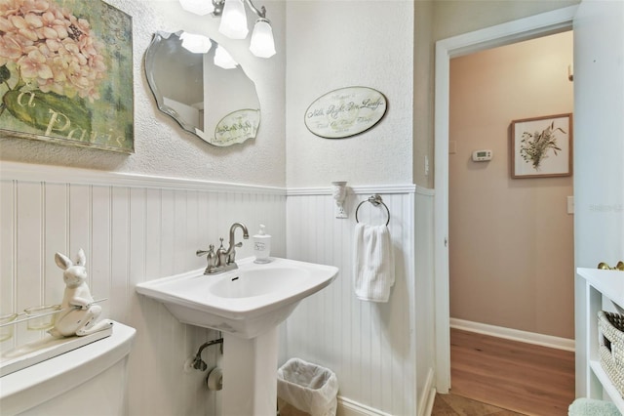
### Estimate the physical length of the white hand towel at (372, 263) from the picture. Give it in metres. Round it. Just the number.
0.35

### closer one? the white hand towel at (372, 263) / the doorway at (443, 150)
white hand towel

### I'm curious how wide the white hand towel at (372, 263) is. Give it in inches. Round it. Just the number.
7

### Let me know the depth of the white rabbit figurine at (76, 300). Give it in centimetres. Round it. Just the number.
86

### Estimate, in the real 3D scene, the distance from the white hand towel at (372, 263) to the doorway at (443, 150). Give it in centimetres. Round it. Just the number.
87

